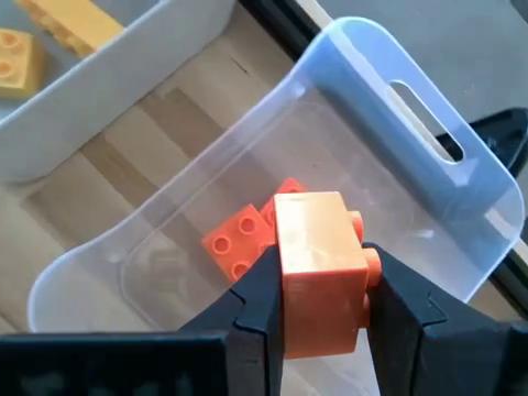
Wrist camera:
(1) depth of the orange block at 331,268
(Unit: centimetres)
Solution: 8.3
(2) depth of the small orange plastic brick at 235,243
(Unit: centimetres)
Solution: 17.9
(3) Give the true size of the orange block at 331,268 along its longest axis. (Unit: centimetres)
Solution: 4.6
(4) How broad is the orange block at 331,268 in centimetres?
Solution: 2.4
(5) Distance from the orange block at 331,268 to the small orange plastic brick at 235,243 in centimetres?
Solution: 10.3
